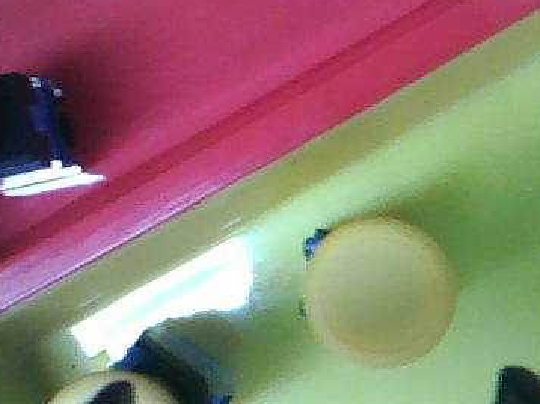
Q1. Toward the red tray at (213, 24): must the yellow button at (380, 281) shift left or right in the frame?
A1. left

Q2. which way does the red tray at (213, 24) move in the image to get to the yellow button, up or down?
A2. down

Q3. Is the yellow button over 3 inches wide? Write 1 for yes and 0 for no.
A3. 0

